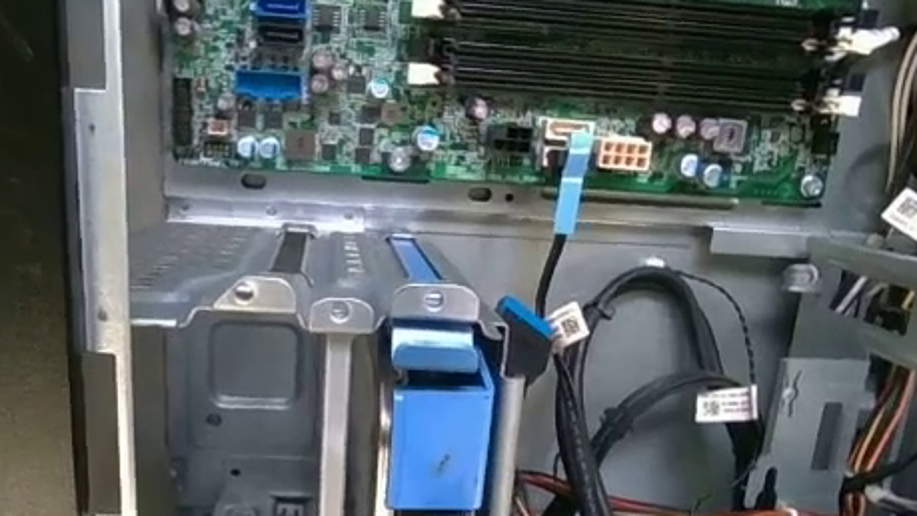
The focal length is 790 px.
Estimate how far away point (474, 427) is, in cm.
16.5
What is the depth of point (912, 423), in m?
0.323
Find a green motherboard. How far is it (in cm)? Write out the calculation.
Location: (404, 25)
Edge pixels: (166, 1), (826, 42)
Span in pixels = √((826 - 166)² + (42 - 1)²) = 661 px
Actual span ≈ 23.3 cm
Distance = focal length × actual span / span in pixels = 790 × 23.3 / 661 = 27.8 cm
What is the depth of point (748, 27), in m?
0.281
